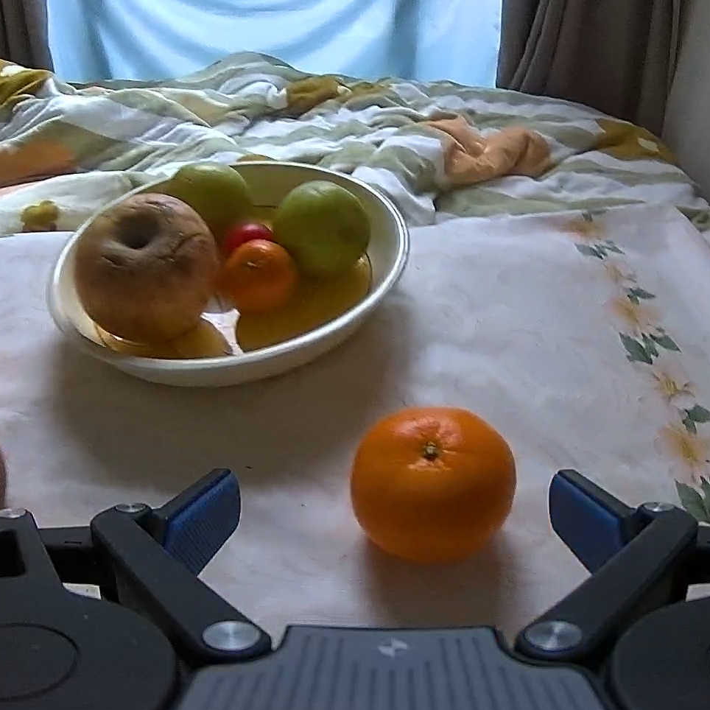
If the gripper drifted off the red tomato at (241, 234) and ended up over the small orange at (434, 477), which way did it drift, right or left?
right
Would a robot be mistaken if it reported that the small orange at (434, 477) appears left of the red tomato at (241, 234) in the camera image?
yes
Which has less clearance from the photo's top edge, the small orange at (434, 477) or the red tomato at (241, 234)?
the red tomato
Measuring in pixels up from the bottom edge of the photo, is the small orange at (434, 477) at a greater height than the red tomato at (241, 234)?
no
Imagine walking toward the camera from a point far beyond both objects along its line of sight. Which would you reach second, the red tomato at (241, 234) or the small orange at (434, 477)?
the small orange
